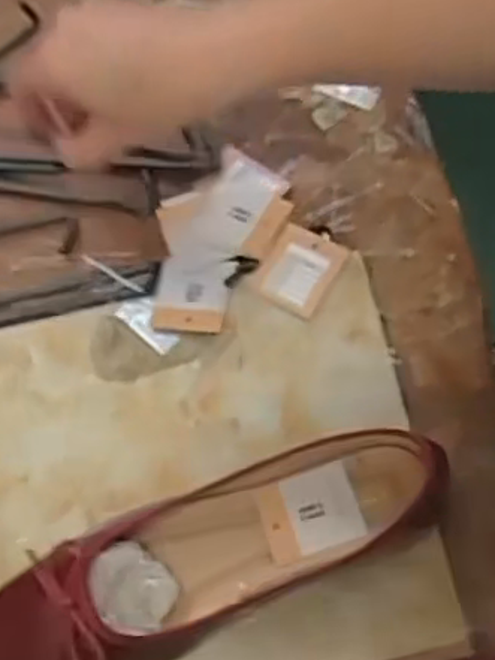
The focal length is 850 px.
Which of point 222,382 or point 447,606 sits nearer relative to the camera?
point 447,606

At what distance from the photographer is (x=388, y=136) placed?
567 millimetres

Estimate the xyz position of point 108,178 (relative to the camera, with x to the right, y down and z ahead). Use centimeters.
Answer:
(-8.7, -9.3, 56.4)

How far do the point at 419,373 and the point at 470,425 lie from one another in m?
0.044

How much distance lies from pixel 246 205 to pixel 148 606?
253mm

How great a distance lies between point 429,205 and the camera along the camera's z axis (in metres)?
0.550

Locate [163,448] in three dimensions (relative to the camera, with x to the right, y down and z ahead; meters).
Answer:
(-0.048, 0.068, 0.489)

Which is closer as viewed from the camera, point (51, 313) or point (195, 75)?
point (195, 75)

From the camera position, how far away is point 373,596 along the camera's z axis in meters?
0.445

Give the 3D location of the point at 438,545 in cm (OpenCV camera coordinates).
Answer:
(10.4, 11.7, 44.9)

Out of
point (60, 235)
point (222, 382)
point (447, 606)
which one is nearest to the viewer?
point (447, 606)

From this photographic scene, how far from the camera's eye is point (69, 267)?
546 millimetres

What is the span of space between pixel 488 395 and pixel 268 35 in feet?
0.756

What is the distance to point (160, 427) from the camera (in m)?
0.493

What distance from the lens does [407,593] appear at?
1.458ft

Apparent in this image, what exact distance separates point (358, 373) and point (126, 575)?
172 mm

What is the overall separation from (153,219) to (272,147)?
0.302 ft

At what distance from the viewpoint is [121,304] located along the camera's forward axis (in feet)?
1.716

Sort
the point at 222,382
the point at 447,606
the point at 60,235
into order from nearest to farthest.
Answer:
the point at 447,606 → the point at 222,382 → the point at 60,235

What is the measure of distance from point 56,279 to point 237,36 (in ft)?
0.608

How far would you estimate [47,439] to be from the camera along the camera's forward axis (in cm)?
49.6

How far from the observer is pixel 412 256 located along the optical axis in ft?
1.729
